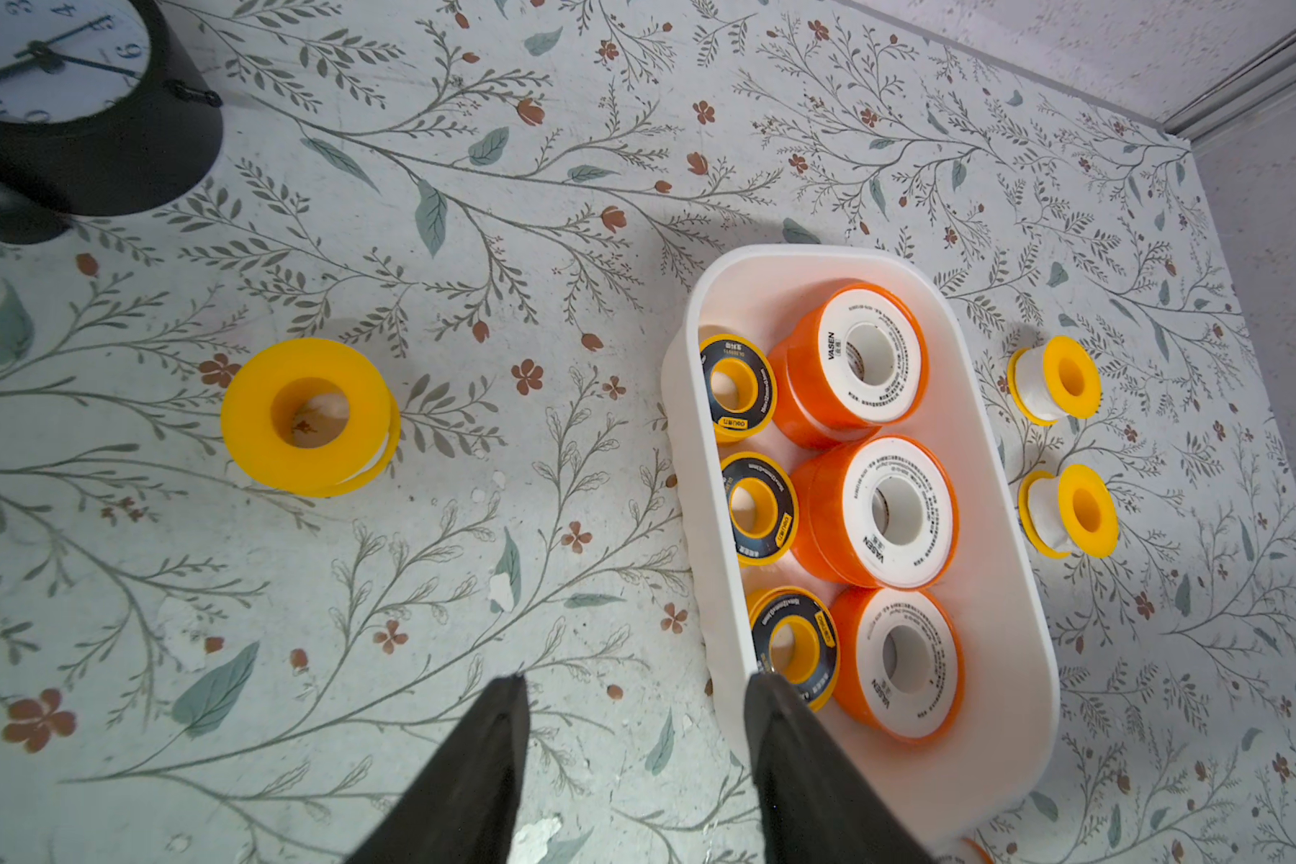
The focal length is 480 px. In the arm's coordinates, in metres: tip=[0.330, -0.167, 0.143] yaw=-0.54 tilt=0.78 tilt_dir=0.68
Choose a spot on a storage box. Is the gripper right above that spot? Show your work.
Storage box: pixel (994, 599)
Spot straight below the gripper: (554, 621)
Gap right in the image ≈ 0.221 m
Gap up in the image ≈ 0.005 m
Image right, in the arm's axes = (cos(yaw), sin(yaw)) = (cos(-0.54), sin(-0.54)) = (0.858, -0.514)
Image up, in the arm's axes = (-sin(yaw), cos(yaw)) = (0.514, 0.858)
Move = gap right × image right + gap up × image up = 0.221 × (0.858, -0.514) + 0.005 × (0.514, 0.858) = (0.192, -0.109) m
Goal = tip + move = (0.330, -0.167) + (0.192, -0.109) = (0.522, -0.276) m
Distance to move = √(0.192² + (-0.109)²) = 0.221 m
Lined up (within 0.02 m)? 0.221 ≥ 0.02, so no
